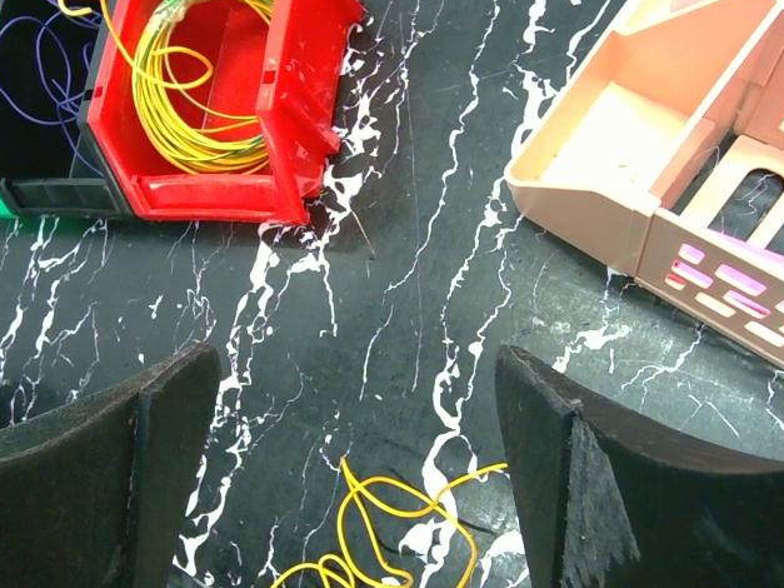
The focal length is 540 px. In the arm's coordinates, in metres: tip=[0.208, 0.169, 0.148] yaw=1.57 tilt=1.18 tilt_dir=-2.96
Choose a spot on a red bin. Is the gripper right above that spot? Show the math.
Red bin: at (279, 61)
Where the gripper would land: (469, 395)
Gap right in the image ~ -0.063 m
Gap up in the image ~ 0.153 m
Image right, in the arm's axes = (cos(yaw), sin(yaw)) = (cos(1.57), sin(1.57)) = (0.001, 1.000)
Image up, in the arm's axes = (-sin(yaw), cos(yaw)) = (-1.000, 0.001)
Move = gap right * image right + gap up * image up = -0.063 * (0.001, 1.000) + 0.153 * (-1.000, 0.001) = (-0.153, -0.063) m
New position = tip + move = (0.208, 0.169) + (-0.153, -0.063) = (0.055, 0.106) m
Distance to move = sqrt((-0.153)**2 + (-0.063)**2) = 0.165 m
Lined up (within 0.02 m)? 0.165 >= 0.02, so no
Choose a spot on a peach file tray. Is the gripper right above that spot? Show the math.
Peach file tray: at (702, 69)
Where the gripper would land: (469, 395)
Gap right in the image ~ 0.116 m
Gap up in the image ~ 0.125 m
Image right, in the arm's axes = (cos(yaw), sin(yaw)) = (cos(1.57), sin(1.57)) = (0.001, 1.000)
Image up, in the arm's axes = (-sin(yaw), cos(yaw)) = (-1.000, 0.001)
Move = gap right * image right + gap up * image up = 0.116 * (0.001, 1.000) + 0.125 * (-1.000, 0.001) = (-0.125, 0.116) m
New position = tip + move = (0.208, 0.169) + (-0.125, 0.116) = (0.083, 0.285) m
Distance to move = sqrt((-0.125)**2 + 0.116**2) = 0.171 m
Lined up (within 0.02 m)? 0.171 >= 0.02, so no
